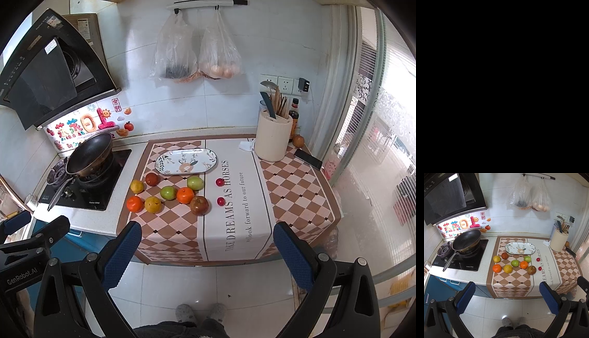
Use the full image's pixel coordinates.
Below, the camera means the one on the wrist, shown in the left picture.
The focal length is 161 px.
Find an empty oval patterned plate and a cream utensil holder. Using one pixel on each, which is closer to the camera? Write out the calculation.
Empty oval patterned plate: at (186, 161), depth ≈ 73.4 cm
Cream utensil holder: at (273, 138), depth ≈ 61.8 cm
Depths: 61.8 < 73.4
Closer to the camera: cream utensil holder
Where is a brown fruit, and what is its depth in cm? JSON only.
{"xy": [298, 141], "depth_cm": 73.9}
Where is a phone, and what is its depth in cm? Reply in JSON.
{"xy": [307, 158], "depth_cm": 69.3}
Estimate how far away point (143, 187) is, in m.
0.632
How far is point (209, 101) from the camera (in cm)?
73.2
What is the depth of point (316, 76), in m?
0.563
